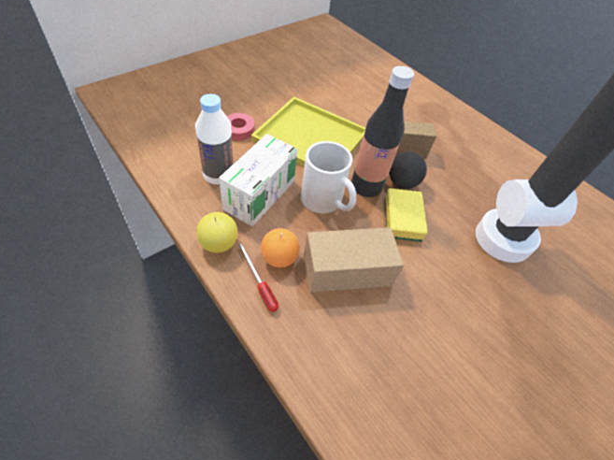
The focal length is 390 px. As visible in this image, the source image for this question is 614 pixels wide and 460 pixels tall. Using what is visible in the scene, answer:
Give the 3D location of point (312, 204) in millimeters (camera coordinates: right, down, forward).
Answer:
(9, -45, 679)

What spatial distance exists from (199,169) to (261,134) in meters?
0.154

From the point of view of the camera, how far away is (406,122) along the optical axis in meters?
0.772

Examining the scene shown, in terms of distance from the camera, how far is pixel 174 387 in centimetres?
114.6

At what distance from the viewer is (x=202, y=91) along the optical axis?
0.870 metres

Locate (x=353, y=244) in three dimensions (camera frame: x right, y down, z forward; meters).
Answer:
(0.068, 0.021, 0.582)

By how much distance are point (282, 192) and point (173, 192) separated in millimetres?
195

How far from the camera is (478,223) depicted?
0.713m

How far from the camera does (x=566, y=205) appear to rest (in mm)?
585

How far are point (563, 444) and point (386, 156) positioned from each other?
45.1 centimetres

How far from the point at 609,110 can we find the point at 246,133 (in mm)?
560

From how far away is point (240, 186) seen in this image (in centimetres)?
60.4

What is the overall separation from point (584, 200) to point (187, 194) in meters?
0.742

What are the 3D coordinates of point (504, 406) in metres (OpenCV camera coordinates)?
(0.256, 0.229, 0.527)

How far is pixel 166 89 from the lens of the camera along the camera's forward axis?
86.3 cm

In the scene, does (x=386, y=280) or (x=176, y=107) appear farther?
(x=176, y=107)

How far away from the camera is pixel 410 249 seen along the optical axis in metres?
0.665

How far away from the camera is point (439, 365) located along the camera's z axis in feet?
1.807

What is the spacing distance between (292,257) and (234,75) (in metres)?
0.545
